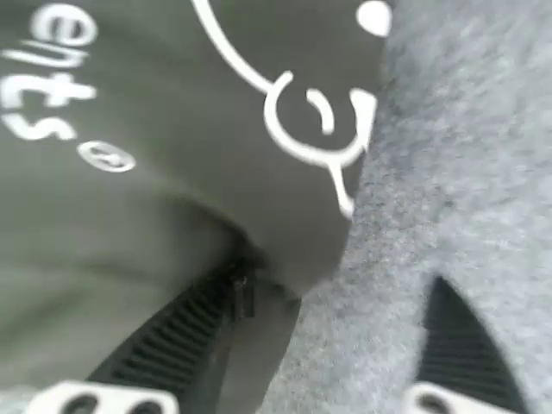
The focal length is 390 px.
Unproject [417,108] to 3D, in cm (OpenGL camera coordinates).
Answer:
(4.8, 3.6, -14.0)

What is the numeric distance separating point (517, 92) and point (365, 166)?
58mm

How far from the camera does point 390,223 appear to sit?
0.155 meters

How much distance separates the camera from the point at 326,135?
0.101m

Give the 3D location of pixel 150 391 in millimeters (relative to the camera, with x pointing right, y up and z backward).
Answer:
(-26, -36, -76)

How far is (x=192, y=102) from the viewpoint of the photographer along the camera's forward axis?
0.096 m

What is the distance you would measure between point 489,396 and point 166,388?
6.5 centimetres

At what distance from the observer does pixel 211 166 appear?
0.331 ft

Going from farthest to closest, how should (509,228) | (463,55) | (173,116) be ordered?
(509,228), (463,55), (173,116)

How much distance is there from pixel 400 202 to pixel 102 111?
0.109 metres

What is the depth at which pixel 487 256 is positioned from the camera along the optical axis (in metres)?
0.158

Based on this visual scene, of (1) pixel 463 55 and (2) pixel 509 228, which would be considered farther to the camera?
(2) pixel 509 228

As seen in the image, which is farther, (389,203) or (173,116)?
(389,203)

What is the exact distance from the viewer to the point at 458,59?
0.440 feet

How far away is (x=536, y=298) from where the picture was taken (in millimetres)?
164

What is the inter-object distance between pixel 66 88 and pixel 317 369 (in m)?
0.150

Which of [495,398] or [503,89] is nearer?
[495,398]

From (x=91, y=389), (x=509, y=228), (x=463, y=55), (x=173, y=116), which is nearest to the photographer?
(x=91, y=389)

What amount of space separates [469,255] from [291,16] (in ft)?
0.383

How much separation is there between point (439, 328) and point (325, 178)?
4.7 cm

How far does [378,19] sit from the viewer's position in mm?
101

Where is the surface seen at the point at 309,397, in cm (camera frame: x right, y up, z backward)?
(1.2, -8.9, -18.2)

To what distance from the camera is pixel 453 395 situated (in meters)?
0.075
